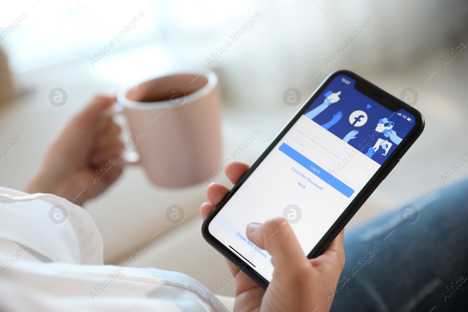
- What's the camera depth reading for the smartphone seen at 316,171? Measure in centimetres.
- ~25.1 centimeters
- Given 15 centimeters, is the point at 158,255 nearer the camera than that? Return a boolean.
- False
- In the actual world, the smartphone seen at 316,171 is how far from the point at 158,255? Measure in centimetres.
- ~13.1 centimeters
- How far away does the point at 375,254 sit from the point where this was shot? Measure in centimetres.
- ~28.9 centimeters
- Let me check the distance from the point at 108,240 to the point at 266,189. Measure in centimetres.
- ~12.5 centimeters
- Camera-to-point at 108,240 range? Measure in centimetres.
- ~31.0 centimeters
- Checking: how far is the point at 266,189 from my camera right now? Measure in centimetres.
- ~25.7 centimeters
